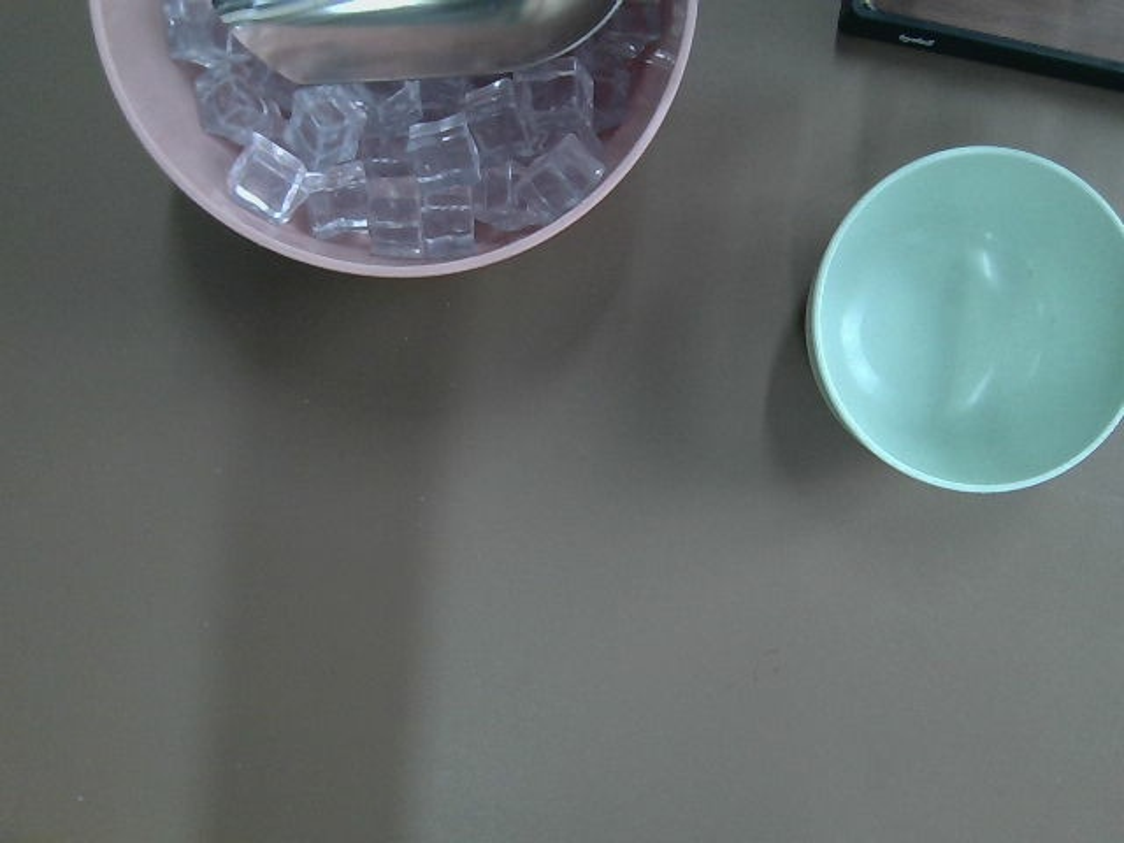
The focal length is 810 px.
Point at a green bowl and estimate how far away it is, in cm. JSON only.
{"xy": [965, 317], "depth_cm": 36.5}
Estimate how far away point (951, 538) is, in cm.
37.5
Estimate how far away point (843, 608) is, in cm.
37.2
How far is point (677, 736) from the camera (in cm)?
36.9
